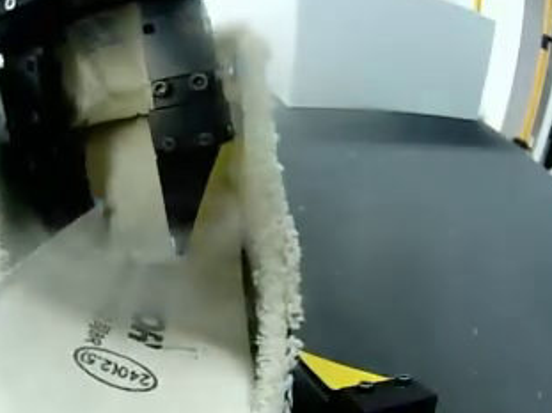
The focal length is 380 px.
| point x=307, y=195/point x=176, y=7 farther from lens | point x=307, y=195 |
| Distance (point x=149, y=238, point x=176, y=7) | 3.0 in |
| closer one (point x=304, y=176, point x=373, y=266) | point x=373, y=266 |
